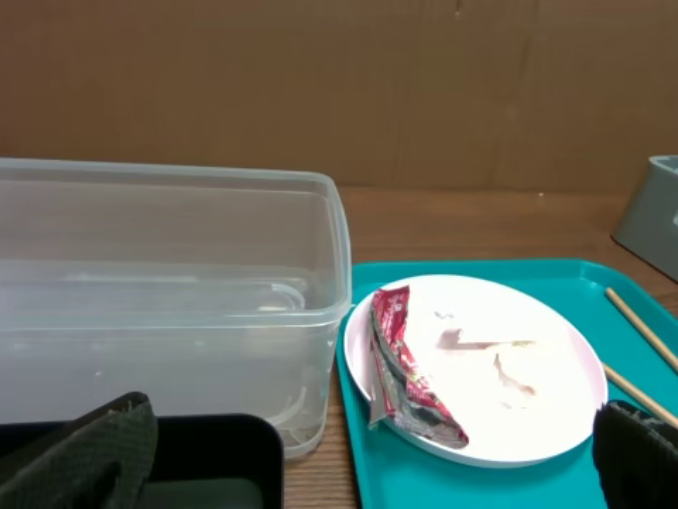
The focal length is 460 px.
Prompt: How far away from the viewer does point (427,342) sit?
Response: 35.2cm

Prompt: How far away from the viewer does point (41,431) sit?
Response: 23.2cm

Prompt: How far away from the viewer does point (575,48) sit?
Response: 55.9cm

